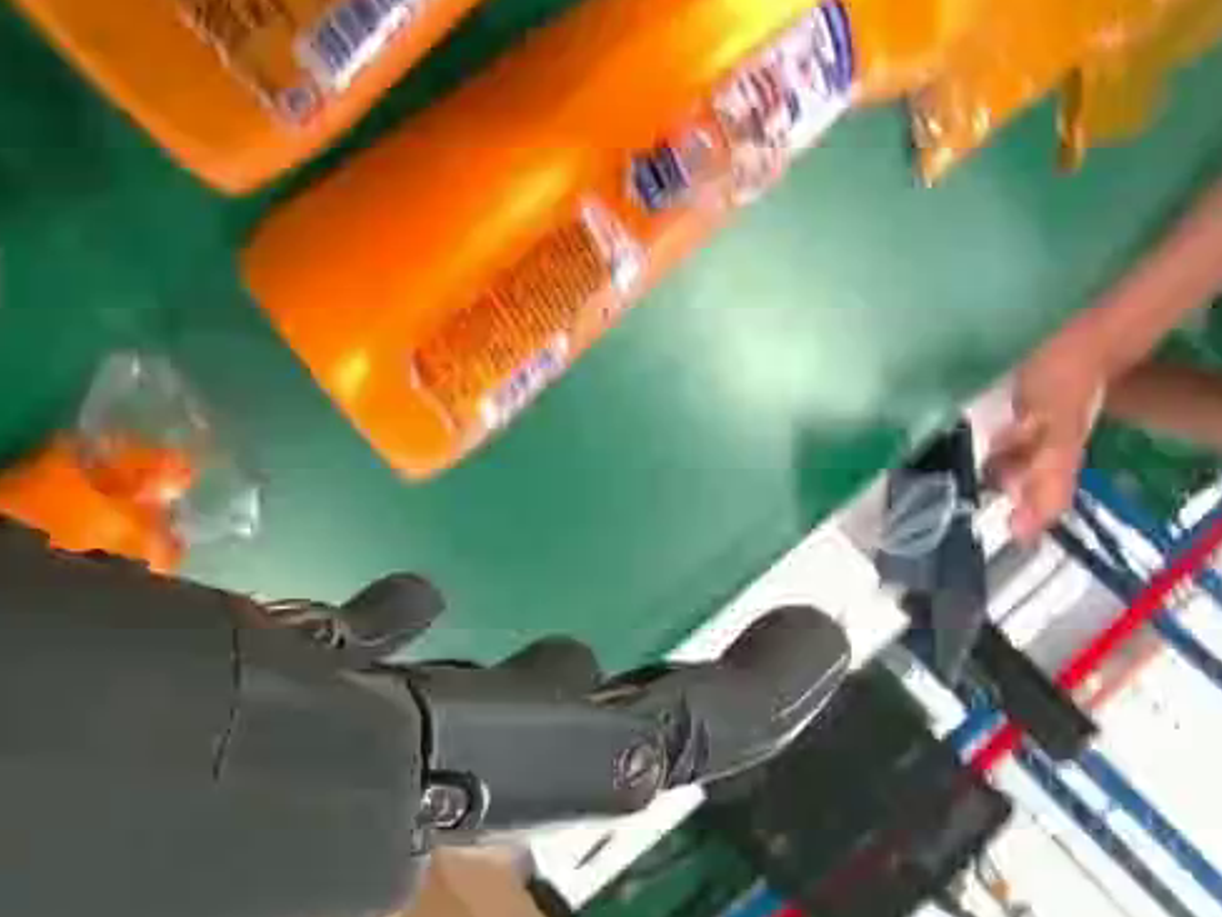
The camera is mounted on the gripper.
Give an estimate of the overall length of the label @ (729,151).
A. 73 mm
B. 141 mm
A.

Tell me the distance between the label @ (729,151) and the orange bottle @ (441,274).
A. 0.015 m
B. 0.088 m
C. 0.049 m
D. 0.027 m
B.

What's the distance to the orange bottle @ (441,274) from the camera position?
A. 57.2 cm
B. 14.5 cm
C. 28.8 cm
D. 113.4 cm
C.

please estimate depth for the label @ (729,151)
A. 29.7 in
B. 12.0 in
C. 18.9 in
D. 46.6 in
B.

